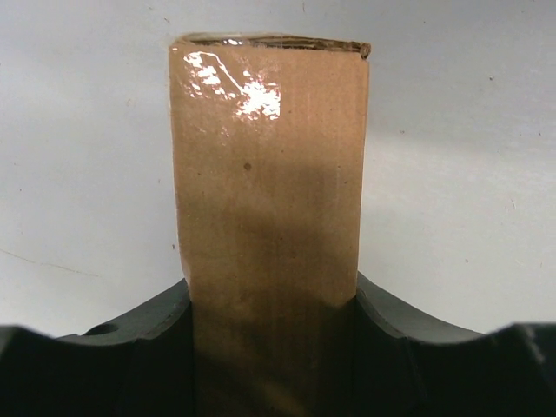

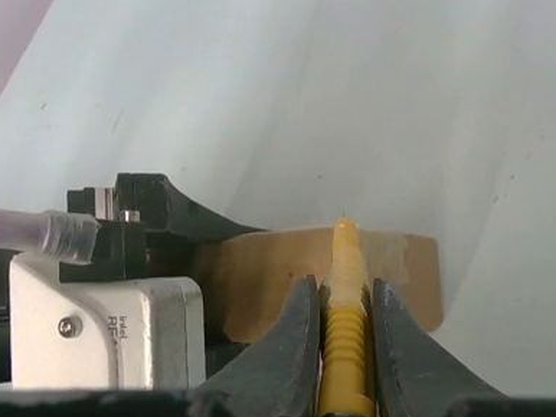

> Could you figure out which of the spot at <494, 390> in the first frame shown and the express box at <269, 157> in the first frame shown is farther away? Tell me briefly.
The express box at <269, 157> in the first frame shown is deeper.
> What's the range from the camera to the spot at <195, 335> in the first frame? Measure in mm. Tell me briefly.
71 mm from the camera.
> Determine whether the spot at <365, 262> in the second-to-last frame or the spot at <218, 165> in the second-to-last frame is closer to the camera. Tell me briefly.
Should be the spot at <218, 165> in the second-to-last frame.
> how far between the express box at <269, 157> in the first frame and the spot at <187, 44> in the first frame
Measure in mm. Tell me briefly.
Just about 35 mm.
